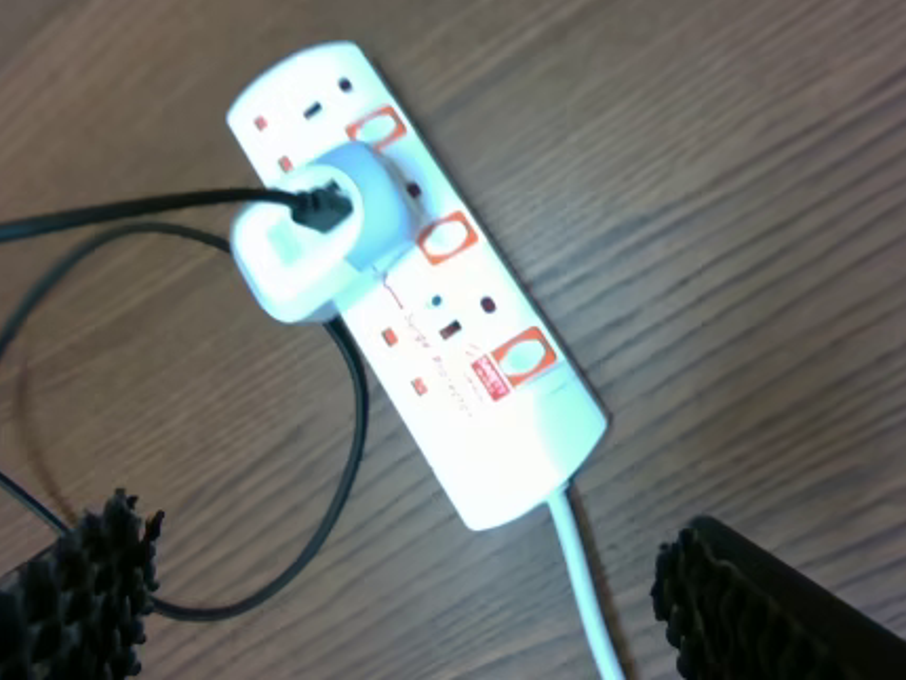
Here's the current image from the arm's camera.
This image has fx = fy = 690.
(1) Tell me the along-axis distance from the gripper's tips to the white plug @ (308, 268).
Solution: 6.3 inches
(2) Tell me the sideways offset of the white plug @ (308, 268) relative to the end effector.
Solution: left: 1.7 inches
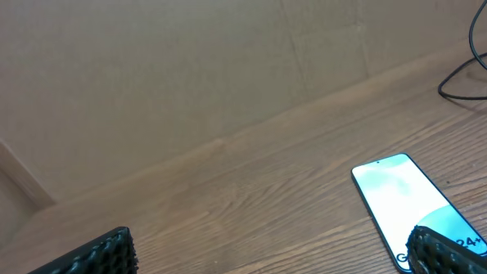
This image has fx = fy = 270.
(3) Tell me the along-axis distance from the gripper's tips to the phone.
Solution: 6.2 inches
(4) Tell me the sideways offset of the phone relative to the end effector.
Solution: right: 6.1 inches
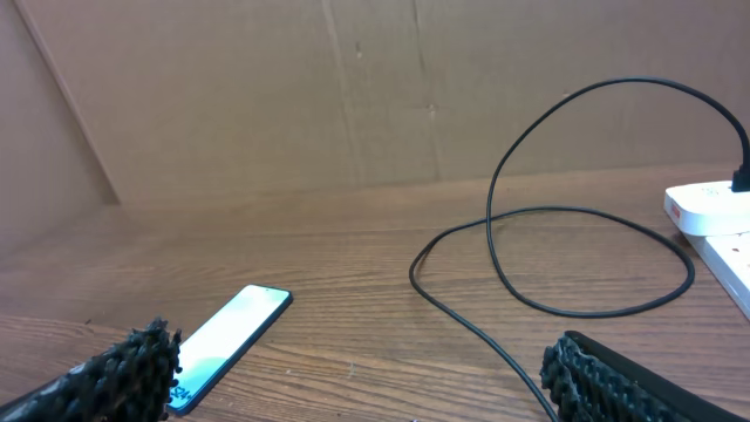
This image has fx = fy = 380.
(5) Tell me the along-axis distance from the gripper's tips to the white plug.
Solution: 9.2 inches
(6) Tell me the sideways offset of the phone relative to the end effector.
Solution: left: 6.2 inches
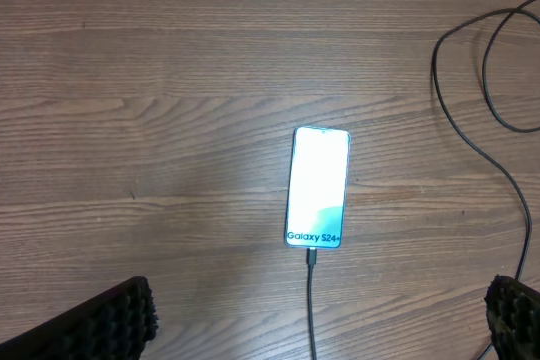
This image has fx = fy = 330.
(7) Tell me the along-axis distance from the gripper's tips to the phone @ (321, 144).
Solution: 13.5 inches
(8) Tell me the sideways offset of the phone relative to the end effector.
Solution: right: 0.6 inches
